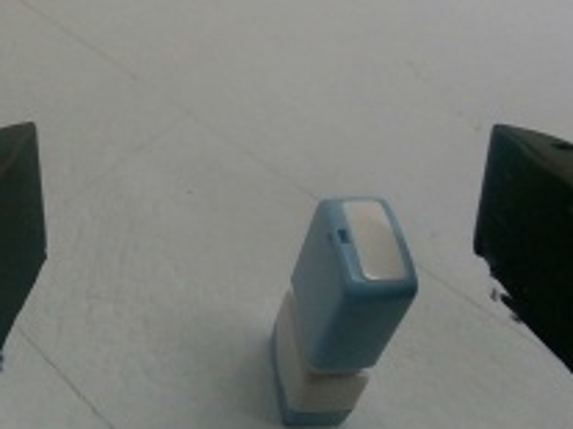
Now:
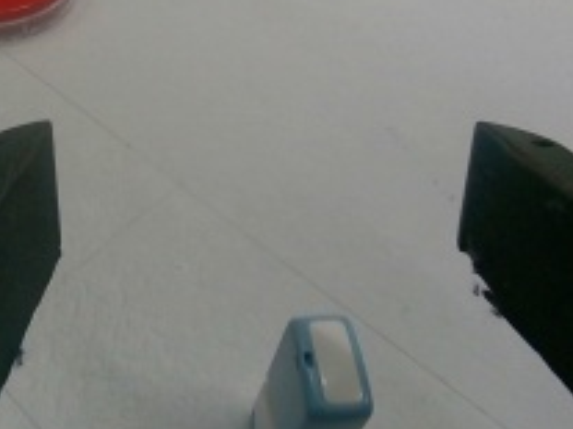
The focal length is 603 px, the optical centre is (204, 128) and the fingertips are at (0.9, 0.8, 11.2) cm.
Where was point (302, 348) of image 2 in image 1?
[335, 226]
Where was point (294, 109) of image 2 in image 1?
[309, 45]
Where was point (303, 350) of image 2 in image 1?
[336, 227]
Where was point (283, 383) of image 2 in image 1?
[310, 281]
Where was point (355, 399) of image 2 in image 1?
[397, 277]
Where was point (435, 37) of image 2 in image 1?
out of view
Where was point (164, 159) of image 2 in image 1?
[172, 89]
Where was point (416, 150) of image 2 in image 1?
[438, 82]
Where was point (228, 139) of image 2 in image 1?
[239, 72]
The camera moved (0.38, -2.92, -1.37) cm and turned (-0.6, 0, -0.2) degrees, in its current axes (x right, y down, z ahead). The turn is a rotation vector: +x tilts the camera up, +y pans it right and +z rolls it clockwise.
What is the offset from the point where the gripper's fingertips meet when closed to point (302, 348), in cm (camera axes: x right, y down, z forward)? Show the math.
Same point in image 1: (335, 226)
Lens distortion: small
With the camera's turn undone = (335, 226) rotated by (0.6, 0, 0.2) degrees = (334, 220)
Parallax in y = 220 - 348 = -128 px
Pixels from centre = 220 - 128 = 92 px
Depth = (focal length · move down - pixels from centre · move ahead) / parallax = (603 · (-2.92) - 92 · (-1.37)) / (-128) = (-1760.76 - (-126.04)) / (-128) = -1634.72 / (-128) = 12.8 cm
Right of the camera = (x - centre x) · depth / focal length = (302 - 204) · 12.8 / 603 = 2.1 cm
Down from the camera = (y - centre y) · depth / focal length = (348 - 128) · 12.8 / 603 = 4.7 cm
From the fingertips = (right, down, depth) - fingertips = (2.1, 4.7, 12.8) - (0.9, 0.8, 11.2) = (1.2, 3.9, 1.6) cm
Would the fingertips close on that exact spot? no
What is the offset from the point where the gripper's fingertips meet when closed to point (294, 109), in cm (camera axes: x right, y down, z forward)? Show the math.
Same point in image 1: (309, 45)
Lens distortion: small
With the camera's turn undone = (309, 45) rotated by (0.6, 0, 0.2) degrees = (309, 39)
Parallax in y = 39 - 109 = -70 px
Pixels from centre = 39 - 128 = -89 px
Depth = (focal length · move down - pixels from centre · move ahead) / parallax = (603 · (-2.92) - (-89) · (-1.37)) / (-70) = (-1760.76 - 121.93) / (-70) = -1882.69 / (-70) = 26.9 cm
Right of the camera = (x - centre x) · depth / focal length = (294 - 204) · 26.9 / 603 = 4.0 cm
Down from the camera = (y - centre y) · depth / focal length = (109 - 128) · 26.9 / 603 = -0.8 cm
From the fingertips = (right, down, depth) - fingertips = (4.0, -0.8, 26.9) - (0.9, 0.8, 11.2) = (3.1, -1.6, 15.7) cm
Would the fingertips close on that exact spot? no
